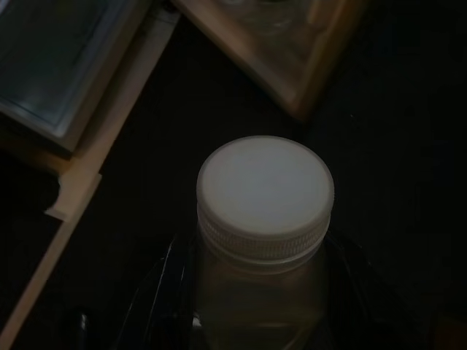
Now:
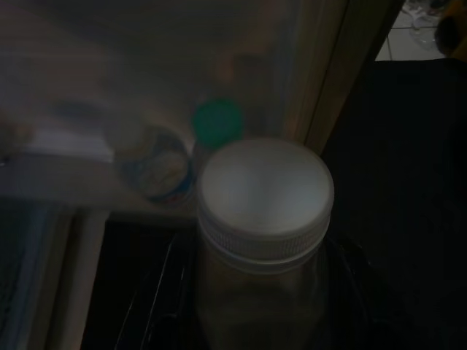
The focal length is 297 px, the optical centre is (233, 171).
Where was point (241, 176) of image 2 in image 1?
moved
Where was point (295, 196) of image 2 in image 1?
moved
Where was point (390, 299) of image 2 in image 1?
on the gripper
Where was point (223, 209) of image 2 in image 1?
moved
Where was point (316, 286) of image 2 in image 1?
on the gripper
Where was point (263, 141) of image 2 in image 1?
moved
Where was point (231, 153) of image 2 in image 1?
moved
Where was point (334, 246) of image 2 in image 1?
on the gripper
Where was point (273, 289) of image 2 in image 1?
on the gripper
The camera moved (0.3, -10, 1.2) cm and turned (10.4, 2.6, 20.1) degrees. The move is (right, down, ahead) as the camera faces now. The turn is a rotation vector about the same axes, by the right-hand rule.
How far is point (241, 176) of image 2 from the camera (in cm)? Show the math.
In image 1: it moved, so can't triangulate
Estimated depth ≈ 7.5 cm
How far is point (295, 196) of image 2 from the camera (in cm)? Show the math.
In image 1: it moved, so can't triangulate
Estimated depth ≈ 7.1 cm
